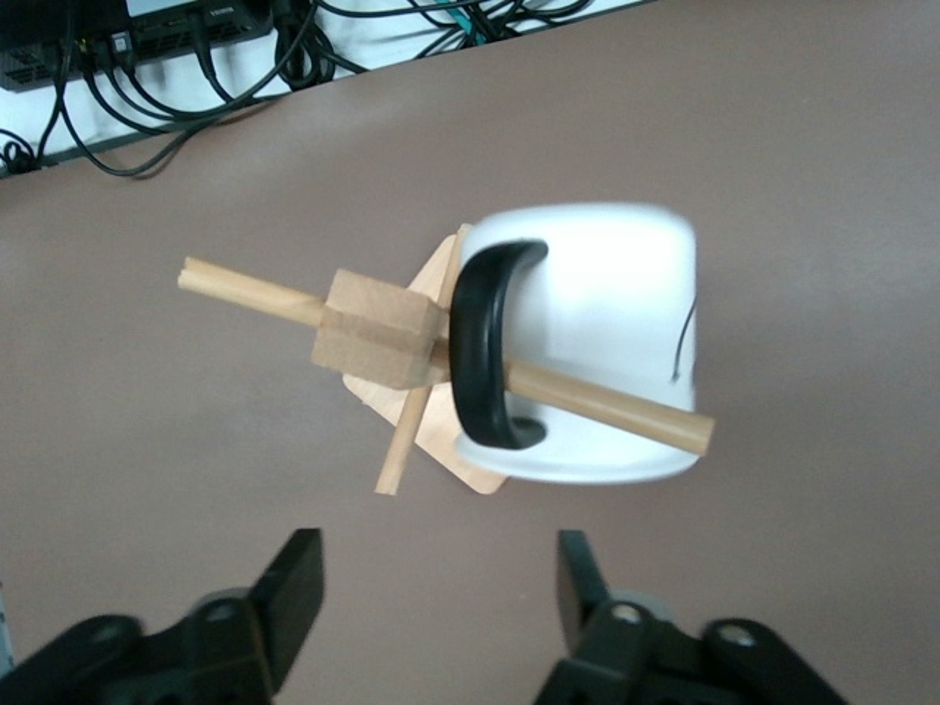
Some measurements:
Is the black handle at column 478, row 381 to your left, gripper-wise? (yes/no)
no
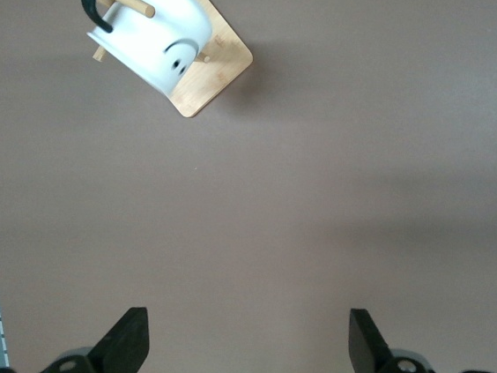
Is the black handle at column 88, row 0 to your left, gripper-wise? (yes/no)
yes
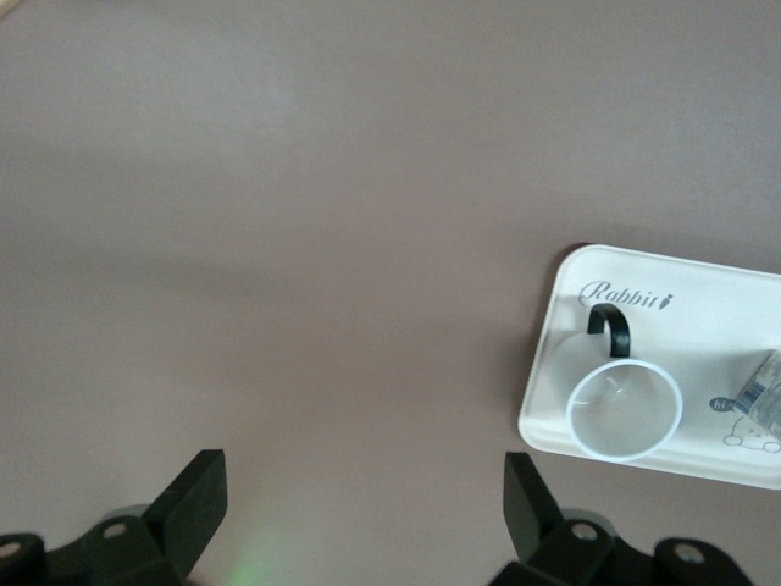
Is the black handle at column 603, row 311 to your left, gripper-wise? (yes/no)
no
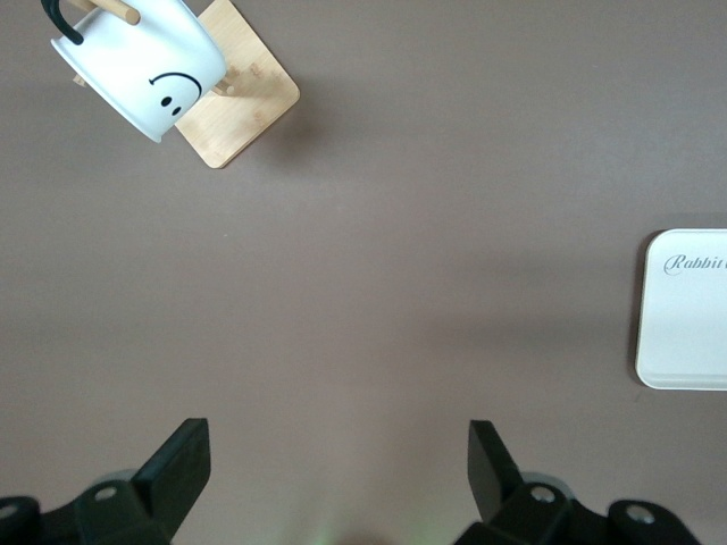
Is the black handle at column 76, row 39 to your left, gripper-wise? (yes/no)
yes
